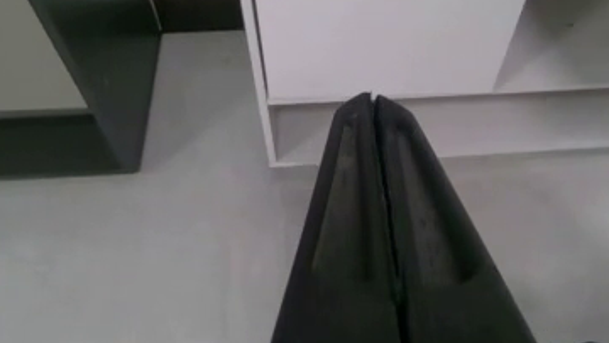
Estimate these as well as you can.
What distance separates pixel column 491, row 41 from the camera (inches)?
roughly 21.8 inches

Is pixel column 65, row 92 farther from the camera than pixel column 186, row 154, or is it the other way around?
pixel column 186, row 154

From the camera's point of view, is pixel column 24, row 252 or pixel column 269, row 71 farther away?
pixel column 24, row 252

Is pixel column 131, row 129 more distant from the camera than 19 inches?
yes

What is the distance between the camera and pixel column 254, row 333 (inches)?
roughly 25.1 inches

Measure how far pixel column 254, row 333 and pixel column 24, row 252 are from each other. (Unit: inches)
roughly 12.1 inches

